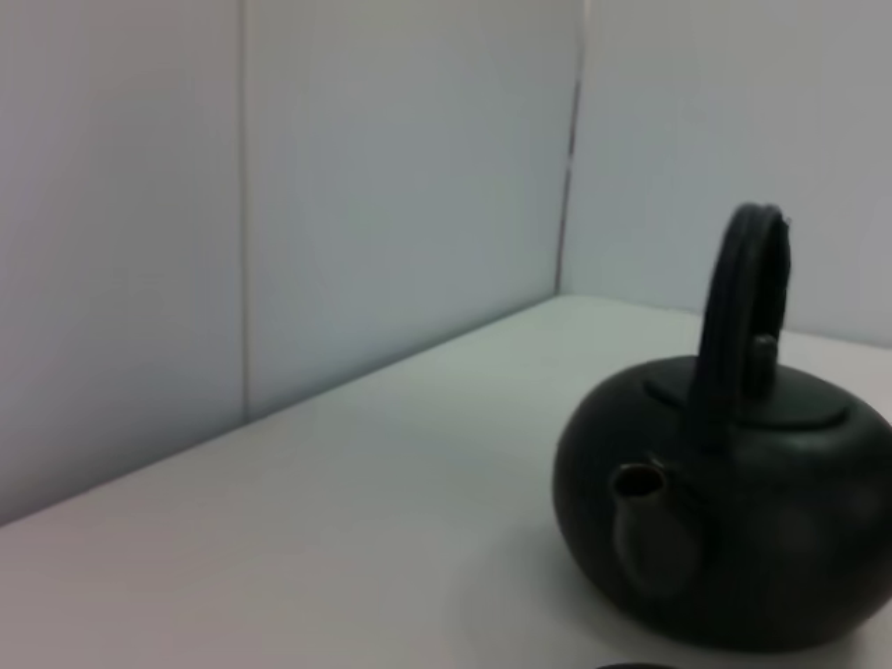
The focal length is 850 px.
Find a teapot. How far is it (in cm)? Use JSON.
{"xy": [740, 517], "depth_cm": 28.1}
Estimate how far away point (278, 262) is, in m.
0.509
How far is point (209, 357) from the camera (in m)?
0.482
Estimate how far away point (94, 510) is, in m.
0.401
